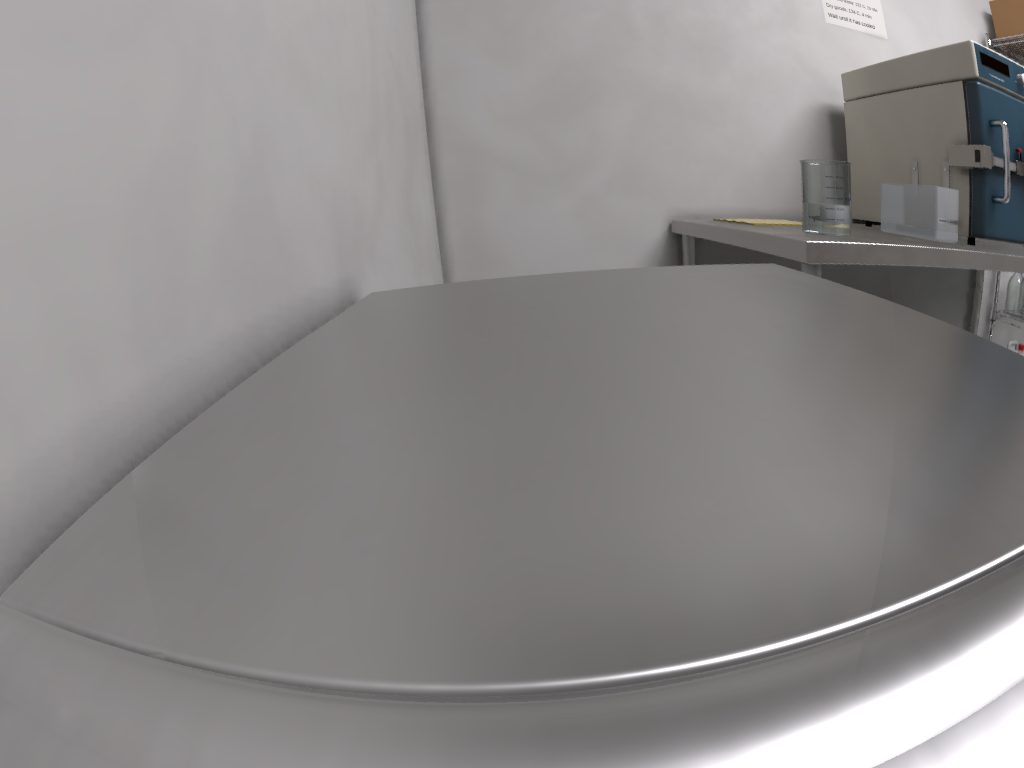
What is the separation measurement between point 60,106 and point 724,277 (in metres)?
0.624

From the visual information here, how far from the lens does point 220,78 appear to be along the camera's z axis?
0.984 feet

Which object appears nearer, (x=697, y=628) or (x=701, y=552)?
(x=697, y=628)

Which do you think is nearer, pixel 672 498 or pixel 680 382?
pixel 672 498

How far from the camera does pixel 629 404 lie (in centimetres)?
22.5

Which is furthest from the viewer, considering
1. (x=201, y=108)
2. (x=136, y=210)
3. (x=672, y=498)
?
(x=201, y=108)

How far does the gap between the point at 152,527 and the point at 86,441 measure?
91 mm

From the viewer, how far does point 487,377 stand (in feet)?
0.912

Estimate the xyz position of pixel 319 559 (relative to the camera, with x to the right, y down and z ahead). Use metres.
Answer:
(-0.060, 0.054, 0.137)

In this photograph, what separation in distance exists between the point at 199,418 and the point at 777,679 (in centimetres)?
31.2

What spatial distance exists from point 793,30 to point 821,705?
1.830 meters

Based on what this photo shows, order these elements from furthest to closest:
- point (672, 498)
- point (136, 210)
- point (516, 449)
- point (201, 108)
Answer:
point (201, 108) > point (136, 210) > point (516, 449) > point (672, 498)

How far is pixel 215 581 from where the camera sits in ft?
0.410

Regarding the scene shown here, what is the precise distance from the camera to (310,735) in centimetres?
3.6

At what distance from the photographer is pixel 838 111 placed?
1200 millimetres

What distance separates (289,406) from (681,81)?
4.791 ft

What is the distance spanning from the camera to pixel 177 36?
0.765 feet

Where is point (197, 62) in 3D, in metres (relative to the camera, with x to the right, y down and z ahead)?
(-0.243, -0.249, 0.265)

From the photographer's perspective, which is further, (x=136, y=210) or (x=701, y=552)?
(x=136, y=210)

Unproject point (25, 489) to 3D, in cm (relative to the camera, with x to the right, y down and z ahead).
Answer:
(-22.3, 4.8, 14.0)

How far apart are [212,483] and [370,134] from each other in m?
0.733

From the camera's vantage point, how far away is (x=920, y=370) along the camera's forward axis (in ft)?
0.727

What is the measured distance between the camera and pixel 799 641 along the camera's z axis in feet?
0.293
